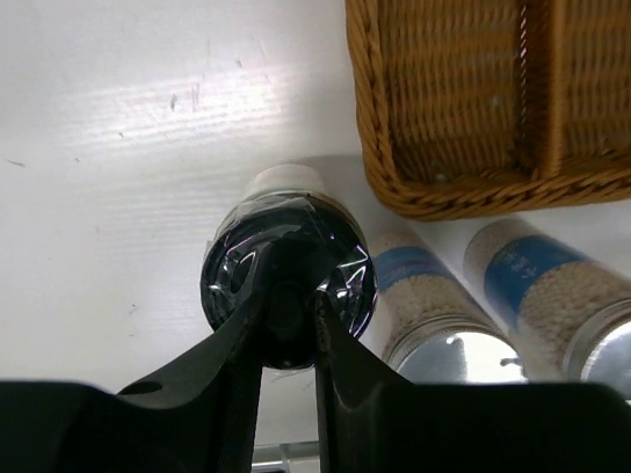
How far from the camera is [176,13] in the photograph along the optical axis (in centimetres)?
28.0

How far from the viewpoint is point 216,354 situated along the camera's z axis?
9.1 centimetres

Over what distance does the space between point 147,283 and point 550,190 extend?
0.880ft

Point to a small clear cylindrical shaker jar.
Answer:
(240, 268)

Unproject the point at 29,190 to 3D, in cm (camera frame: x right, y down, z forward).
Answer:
(-19.5, -3.1, 30.6)

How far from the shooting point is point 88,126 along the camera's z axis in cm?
29.6

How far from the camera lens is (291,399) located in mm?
354

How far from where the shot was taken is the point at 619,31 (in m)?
0.281

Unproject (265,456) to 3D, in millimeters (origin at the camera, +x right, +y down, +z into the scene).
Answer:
(-41, 180, 367)

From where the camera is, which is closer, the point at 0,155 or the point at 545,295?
the point at 545,295

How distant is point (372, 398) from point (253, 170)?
281mm

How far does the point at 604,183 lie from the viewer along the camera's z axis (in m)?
0.256

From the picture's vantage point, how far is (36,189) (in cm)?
30.6

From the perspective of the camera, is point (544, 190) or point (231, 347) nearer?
point (231, 347)

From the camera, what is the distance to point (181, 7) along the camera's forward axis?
0.914ft

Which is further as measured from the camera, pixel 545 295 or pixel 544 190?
pixel 544 190

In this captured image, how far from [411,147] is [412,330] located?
14.5 cm

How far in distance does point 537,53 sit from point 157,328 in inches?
12.10
